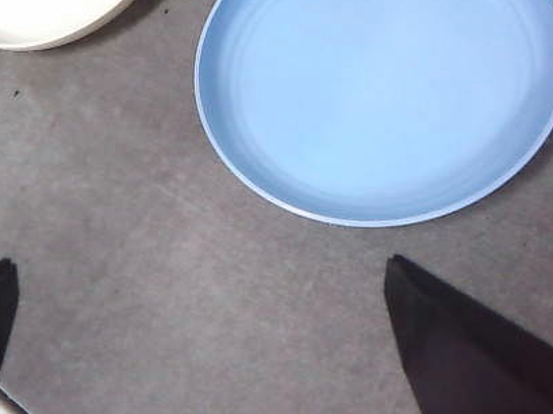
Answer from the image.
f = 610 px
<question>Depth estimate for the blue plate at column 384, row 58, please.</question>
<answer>0.357 meters</answer>
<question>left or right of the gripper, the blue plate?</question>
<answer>right</answer>
